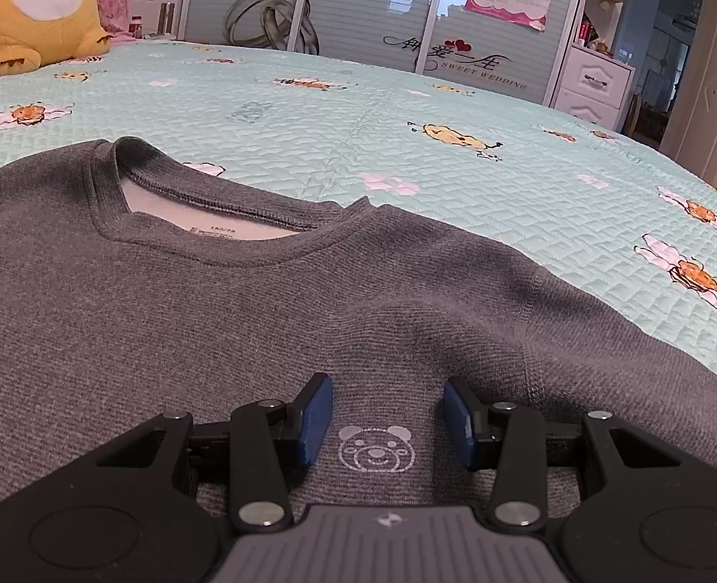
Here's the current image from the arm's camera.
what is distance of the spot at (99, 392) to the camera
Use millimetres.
around 112 millimetres

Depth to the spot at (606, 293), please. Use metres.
around 0.258 metres

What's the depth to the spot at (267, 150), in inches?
around 14.6 inches

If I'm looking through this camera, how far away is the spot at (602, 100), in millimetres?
around 1811 millimetres

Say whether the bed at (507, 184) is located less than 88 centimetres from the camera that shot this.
yes

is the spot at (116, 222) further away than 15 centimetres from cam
yes

